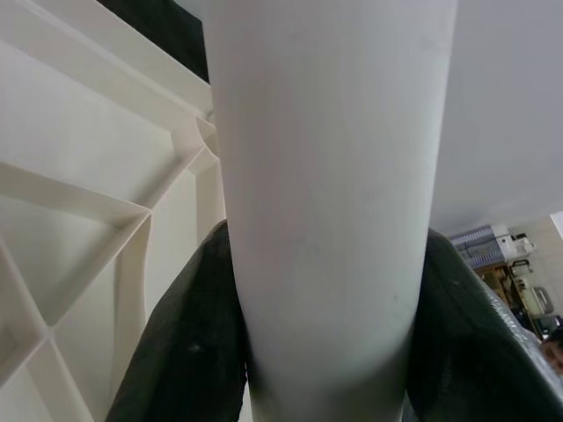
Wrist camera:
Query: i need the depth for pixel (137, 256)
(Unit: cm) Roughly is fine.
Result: Approximately 20 centimeters
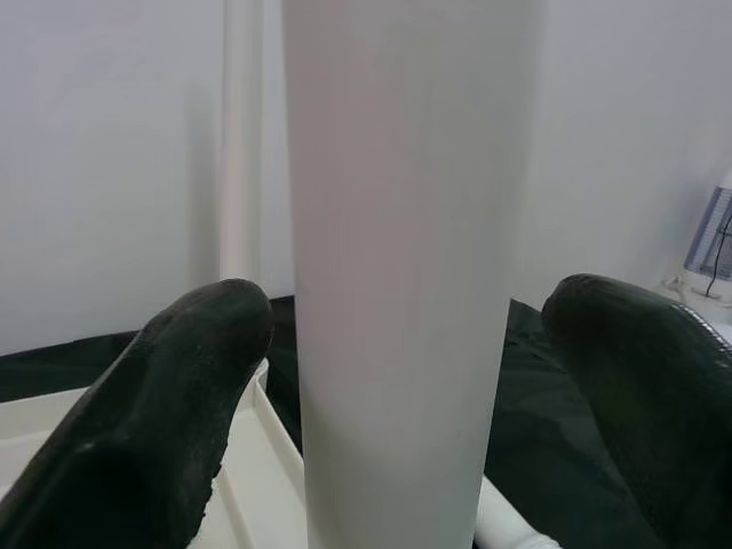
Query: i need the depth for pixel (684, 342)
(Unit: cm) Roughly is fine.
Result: Approximately 6 centimeters
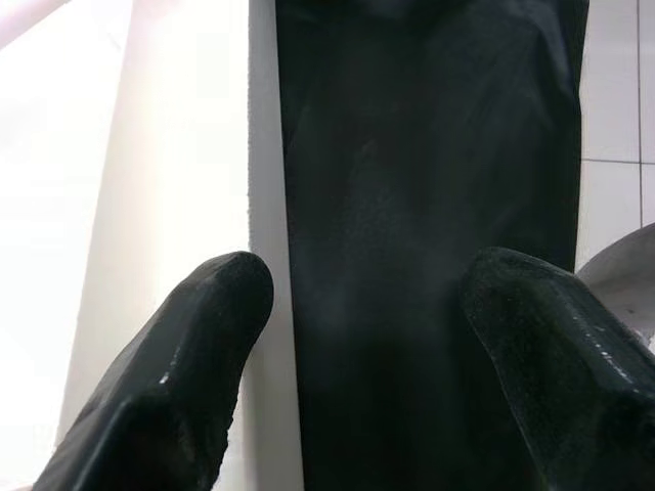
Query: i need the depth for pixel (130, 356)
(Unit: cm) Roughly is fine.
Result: Approximately 6 centimeters
